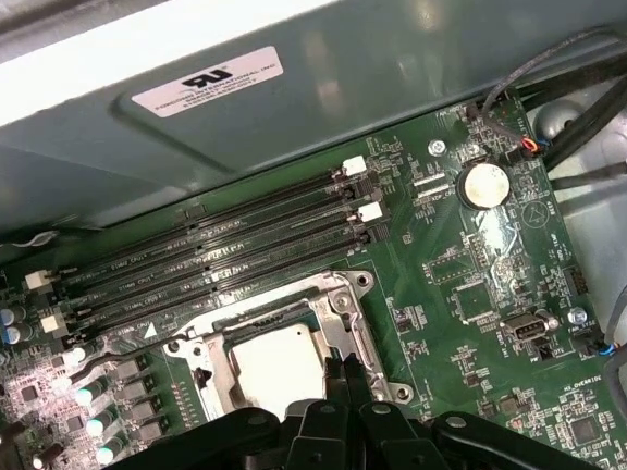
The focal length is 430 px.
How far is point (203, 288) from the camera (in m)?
0.203
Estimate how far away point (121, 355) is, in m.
0.203
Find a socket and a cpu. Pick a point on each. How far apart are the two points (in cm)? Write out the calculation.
Socket: at (349, 313), depth ≈ 19.7 cm
Cpu: at (278, 370), depth ≈ 19.5 cm
Difference across the image ≈ 4.1 cm
Depth difference = 19.7 - 19.5 = 0.2 cm
Straight-line distance = √(difference across the image² + depth difference²) = √(4.1² + 0.2²) = 4.1 cm
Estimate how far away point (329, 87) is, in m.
0.122
